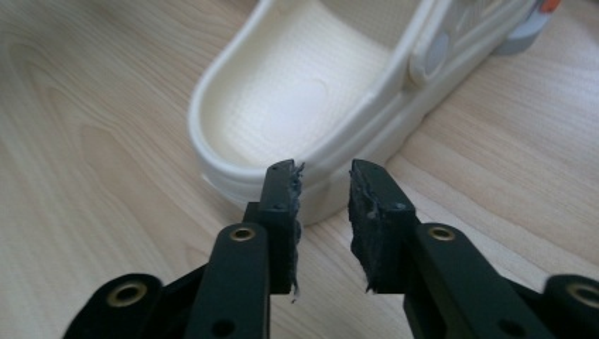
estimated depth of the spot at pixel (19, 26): 28.6 cm
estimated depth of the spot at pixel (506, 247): 13.4 cm
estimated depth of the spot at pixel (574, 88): 16.5 cm
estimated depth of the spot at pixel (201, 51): 22.8 cm
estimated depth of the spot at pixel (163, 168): 18.4 cm
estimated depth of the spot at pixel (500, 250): 13.4 cm
